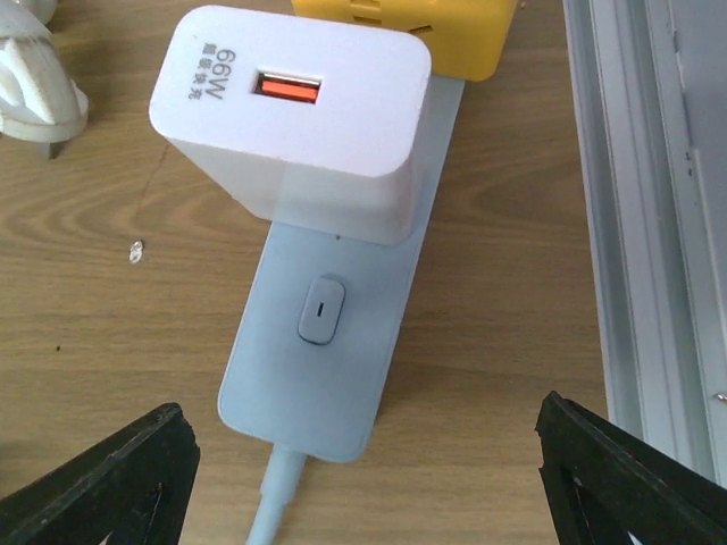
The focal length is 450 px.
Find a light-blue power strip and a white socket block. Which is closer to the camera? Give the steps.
Light-blue power strip: at (299, 394), depth ≈ 12.0 cm
White socket block: at (329, 164), depth ≈ 7.8 cm
Depths: 7.8 < 12.0
Answer: white socket block
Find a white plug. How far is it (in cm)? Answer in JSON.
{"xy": [43, 108], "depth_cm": 14.6}
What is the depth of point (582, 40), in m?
0.161
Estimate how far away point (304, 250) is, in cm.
12.7
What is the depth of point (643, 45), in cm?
16.1
